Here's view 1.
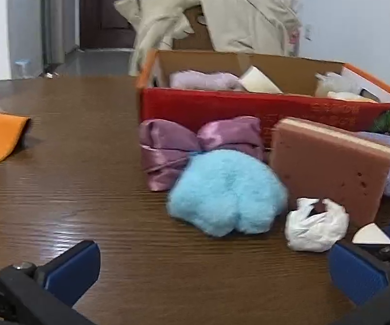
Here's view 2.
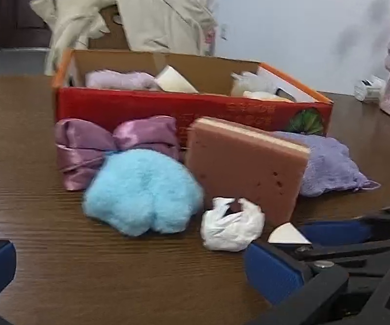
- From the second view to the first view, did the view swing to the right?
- no
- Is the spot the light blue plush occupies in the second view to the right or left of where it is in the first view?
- left
